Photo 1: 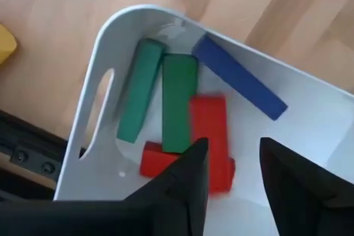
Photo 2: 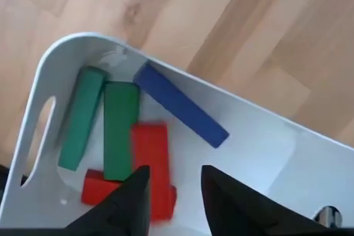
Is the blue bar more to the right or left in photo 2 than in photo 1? left
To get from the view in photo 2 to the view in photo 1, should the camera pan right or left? left
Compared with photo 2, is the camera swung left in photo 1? yes
